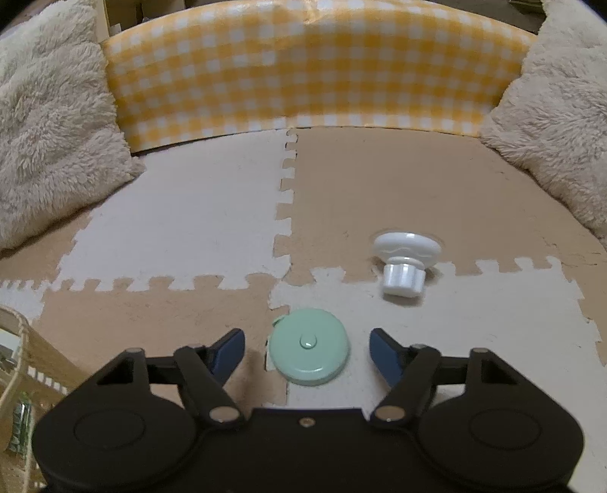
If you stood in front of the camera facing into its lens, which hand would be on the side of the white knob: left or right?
Left.
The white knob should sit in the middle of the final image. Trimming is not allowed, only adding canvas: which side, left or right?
Right.
